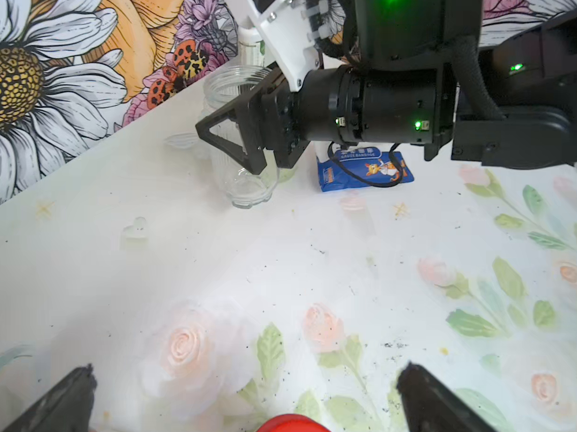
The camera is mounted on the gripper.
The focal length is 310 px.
Q1. What's the z-distance of pixel (396, 178) from the camera?
A: 11.8cm B: 18.6cm C: 29.5cm D: 46.7cm
A1. D: 46.7cm

Q2. Along the viewing direction, how far away is pixel (142, 347)?
A: 47.8cm B: 21.5cm C: 71.3cm D: 32.1cm
A2. D: 32.1cm

Q3. What's the depth of pixel (553, 377) in this frame?
A: 36.4cm B: 11.3cm C: 24.6cm D: 16.7cm
A3. A: 36.4cm

Q4. Any idea how far pixel (201, 299) is from pixel (23, 180)?
A: 66.6cm B: 14.9cm C: 31.5cm
A4. C: 31.5cm

